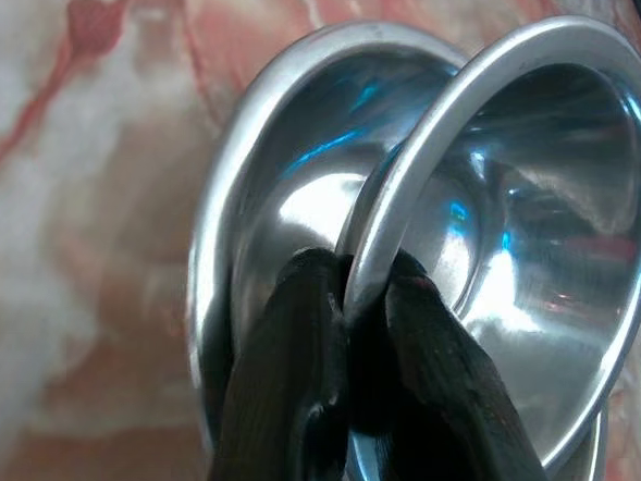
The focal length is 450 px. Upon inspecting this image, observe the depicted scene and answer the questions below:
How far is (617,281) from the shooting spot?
137 millimetres

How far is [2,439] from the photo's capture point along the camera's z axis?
0.090 m

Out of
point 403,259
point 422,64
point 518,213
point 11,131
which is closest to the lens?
point 403,259

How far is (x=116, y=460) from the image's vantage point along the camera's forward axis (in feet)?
0.332

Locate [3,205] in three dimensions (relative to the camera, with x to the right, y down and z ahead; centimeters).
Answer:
(-7.2, -0.8, 9.8)

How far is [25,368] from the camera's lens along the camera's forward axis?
94 millimetres

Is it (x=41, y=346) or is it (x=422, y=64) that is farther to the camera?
(x=422, y=64)

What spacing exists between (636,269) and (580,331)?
26 mm

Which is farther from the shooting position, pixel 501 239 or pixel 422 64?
pixel 501 239

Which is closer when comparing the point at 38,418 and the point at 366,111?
the point at 38,418

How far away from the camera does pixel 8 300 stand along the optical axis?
95 millimetres

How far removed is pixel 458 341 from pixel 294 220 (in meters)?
0.081

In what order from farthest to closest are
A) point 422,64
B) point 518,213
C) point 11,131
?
point 518,213, point 422,64, point 11,131

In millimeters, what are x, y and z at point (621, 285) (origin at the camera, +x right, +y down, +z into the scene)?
(94, 14, 137)

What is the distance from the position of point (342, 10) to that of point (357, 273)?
0.151 metres

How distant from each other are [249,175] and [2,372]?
68 mm

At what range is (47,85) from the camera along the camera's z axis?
108mm

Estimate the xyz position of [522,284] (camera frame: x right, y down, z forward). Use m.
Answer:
(0.071, 0.015, 0.154)

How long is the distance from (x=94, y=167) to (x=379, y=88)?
0.084 metres

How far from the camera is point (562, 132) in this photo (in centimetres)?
12.2

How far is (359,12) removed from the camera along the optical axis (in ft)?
0.624

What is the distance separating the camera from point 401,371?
62 mm
